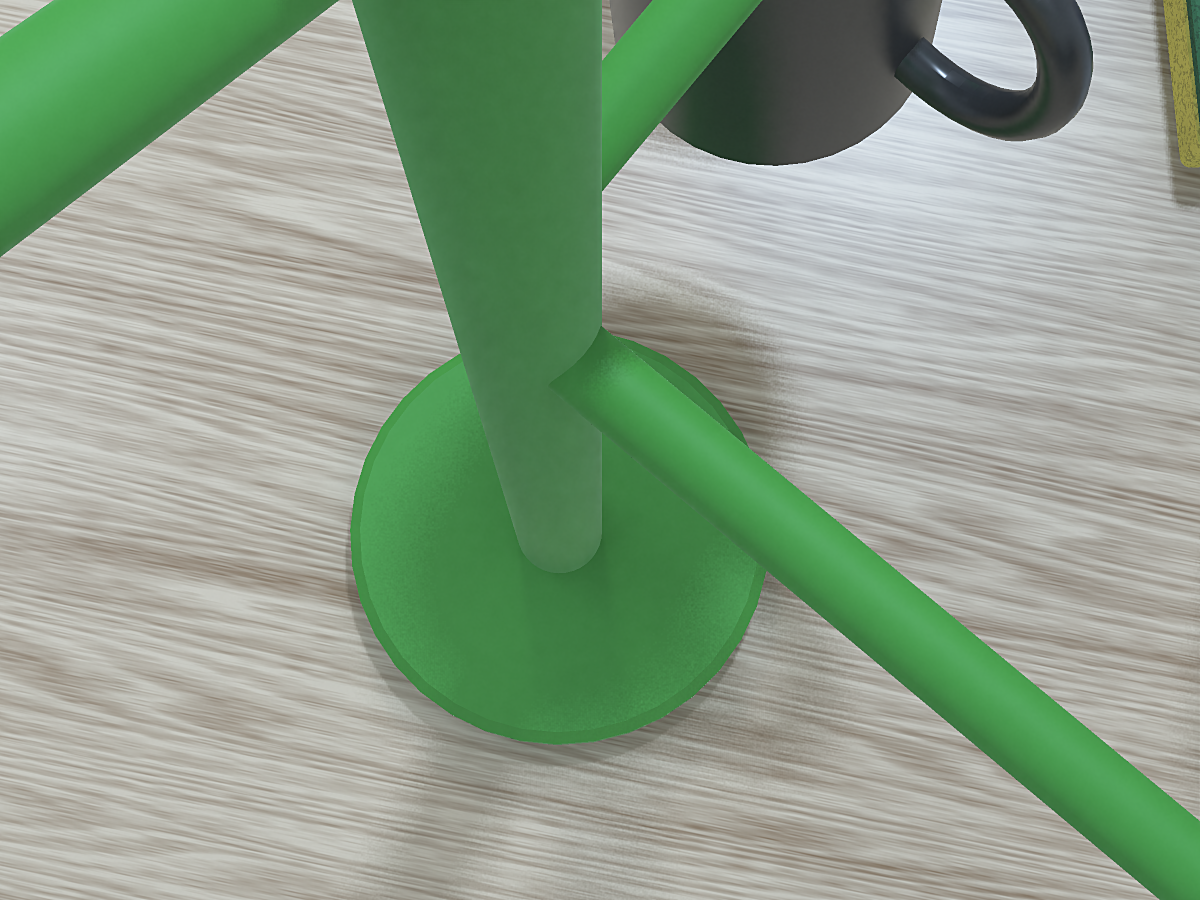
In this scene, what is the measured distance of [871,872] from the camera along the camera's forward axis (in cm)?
55.4

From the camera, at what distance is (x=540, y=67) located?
18.4 cm

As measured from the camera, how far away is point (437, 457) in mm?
559

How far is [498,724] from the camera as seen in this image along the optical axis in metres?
0.55

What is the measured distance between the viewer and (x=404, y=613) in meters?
0.55

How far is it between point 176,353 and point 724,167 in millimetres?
163

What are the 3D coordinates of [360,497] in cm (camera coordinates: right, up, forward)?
(-6.5, -1.3, 55.8)

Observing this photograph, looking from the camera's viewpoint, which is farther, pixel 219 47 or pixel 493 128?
pixel 493 128

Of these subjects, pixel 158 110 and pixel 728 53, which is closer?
pixel 158 110

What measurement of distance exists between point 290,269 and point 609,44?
4.40 inches

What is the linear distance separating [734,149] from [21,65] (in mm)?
316

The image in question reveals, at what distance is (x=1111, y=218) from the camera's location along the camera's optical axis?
585 mm

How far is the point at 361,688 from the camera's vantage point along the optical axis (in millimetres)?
562

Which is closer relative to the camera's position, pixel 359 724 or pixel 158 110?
pixel 158 110

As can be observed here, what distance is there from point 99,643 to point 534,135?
39.6 cm

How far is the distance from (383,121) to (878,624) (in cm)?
32.9

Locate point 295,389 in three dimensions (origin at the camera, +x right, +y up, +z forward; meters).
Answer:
(-0.085, 0.017, 0.577)

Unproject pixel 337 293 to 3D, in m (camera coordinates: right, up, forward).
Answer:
(-0.074, 0.044, 0.582)

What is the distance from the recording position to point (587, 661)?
1.803 ft

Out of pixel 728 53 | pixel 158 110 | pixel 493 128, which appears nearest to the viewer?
pixel 158 110

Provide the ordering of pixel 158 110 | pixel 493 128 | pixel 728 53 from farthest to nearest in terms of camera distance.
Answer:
1. pixel 728 53
2. pixel 493 128
3. pixel 158 110

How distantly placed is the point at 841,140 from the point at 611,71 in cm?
18.0

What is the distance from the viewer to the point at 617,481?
558mm
